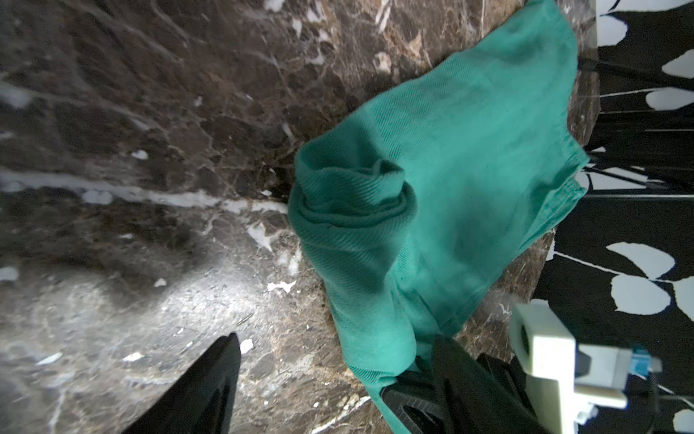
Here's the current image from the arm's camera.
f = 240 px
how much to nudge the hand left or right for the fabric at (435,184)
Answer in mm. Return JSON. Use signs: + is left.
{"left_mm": -75}
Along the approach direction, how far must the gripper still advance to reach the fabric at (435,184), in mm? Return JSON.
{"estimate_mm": 122}
